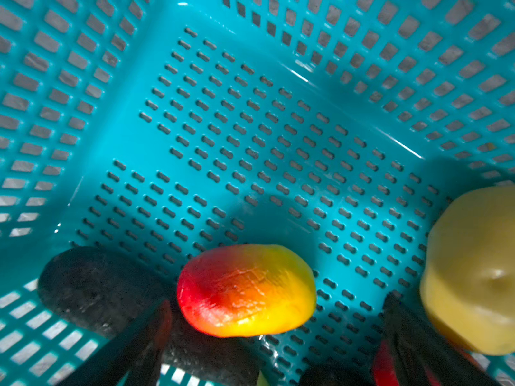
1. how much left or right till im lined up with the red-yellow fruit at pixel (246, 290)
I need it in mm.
Left by 14 millimeters
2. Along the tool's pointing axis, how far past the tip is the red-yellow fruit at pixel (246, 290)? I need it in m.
0.014 meters
